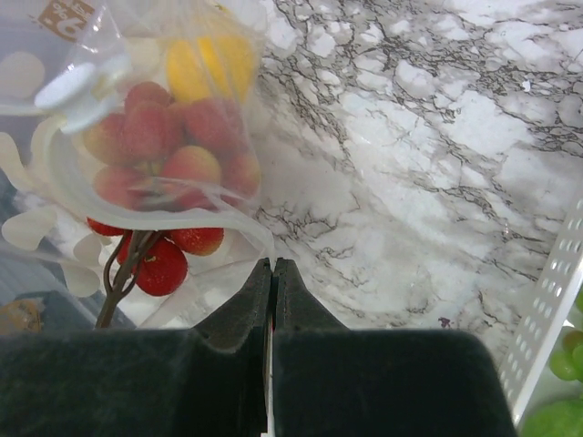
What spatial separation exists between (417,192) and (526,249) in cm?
9.3

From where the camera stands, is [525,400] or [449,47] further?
[449,47]

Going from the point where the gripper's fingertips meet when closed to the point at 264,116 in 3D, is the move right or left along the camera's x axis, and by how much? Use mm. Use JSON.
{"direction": "left", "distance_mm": 23}

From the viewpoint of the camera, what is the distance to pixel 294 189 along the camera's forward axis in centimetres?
33.8

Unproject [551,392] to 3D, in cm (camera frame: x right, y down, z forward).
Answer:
(19.3, 12.9, 26.4)

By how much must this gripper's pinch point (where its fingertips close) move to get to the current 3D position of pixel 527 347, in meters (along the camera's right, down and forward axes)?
(0.155, 0.061, 0.076)

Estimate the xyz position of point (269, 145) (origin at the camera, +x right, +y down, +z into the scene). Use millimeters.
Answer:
(-24, -74, 347)

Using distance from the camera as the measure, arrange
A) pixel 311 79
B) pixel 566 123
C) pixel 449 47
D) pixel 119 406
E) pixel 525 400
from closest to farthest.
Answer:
pixel 119 406, pixel 525 400, pixel 566 123, pixel 449 47, pixel 311 79

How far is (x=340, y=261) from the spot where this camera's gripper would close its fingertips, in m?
0.181

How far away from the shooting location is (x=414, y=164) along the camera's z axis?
0.986 ft

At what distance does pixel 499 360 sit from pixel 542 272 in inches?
3.01

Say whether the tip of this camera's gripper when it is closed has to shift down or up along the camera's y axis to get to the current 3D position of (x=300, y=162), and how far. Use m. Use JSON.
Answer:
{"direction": "up", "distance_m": 0.075}

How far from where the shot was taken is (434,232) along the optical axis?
0.970ft

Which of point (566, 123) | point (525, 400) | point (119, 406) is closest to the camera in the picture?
point (119, 406)

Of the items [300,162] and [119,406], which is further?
[300,162]

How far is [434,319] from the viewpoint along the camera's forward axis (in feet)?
0.971

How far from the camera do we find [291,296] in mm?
99

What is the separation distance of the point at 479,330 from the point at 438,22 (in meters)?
0.255

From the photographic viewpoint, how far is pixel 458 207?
289 millimetres

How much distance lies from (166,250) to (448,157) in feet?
0.751

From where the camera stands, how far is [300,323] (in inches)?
3.17

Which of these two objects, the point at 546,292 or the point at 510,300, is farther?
the point at 510,300

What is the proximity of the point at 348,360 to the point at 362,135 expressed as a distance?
303 millimetres

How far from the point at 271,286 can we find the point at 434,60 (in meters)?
0.271

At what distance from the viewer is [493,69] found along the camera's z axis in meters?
0.280

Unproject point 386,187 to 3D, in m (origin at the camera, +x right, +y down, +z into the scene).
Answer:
(0.080, -0.029, 0.309)

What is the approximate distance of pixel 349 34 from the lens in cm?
31.9
